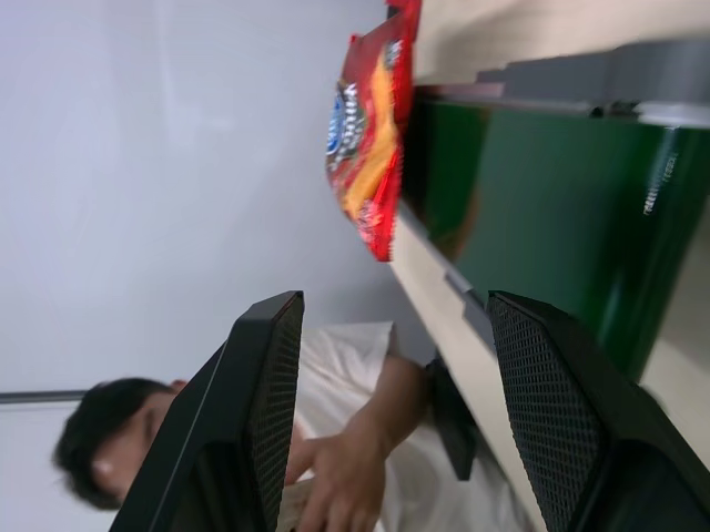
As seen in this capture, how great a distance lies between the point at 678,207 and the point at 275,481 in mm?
94

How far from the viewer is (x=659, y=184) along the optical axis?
9.1 centimetres

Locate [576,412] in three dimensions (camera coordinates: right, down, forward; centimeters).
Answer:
(3.2, 2.1, 6.3)

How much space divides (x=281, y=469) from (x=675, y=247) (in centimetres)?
8.9

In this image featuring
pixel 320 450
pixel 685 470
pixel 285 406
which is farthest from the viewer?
pixel 320 450

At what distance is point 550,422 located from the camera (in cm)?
7.2

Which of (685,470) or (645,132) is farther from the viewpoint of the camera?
(645,132)

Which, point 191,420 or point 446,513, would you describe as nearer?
point 191,420

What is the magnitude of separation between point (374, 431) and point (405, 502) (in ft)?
0.365

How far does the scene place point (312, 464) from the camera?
409 millimetres

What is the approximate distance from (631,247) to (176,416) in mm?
98

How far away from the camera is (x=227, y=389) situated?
0.065m

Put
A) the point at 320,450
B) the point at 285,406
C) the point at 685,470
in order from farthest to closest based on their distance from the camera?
1. the point at 320,450
2. the point at 285,406
3. the point at 685,470

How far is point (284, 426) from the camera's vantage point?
8.0 cm

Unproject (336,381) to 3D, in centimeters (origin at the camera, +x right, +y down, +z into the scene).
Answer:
(-2.9, 18.3, 70.3)

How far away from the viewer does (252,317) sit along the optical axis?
81 millimetres

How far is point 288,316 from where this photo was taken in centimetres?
8.7

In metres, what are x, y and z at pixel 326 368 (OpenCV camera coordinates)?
(-0.046, 0.166, 0.723)

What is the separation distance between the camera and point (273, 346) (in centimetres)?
7.4

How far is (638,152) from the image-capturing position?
3.77 inches

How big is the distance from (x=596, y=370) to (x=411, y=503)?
524 millimetres

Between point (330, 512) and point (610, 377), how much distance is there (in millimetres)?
356

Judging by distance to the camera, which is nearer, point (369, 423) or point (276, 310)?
point (276, 310)
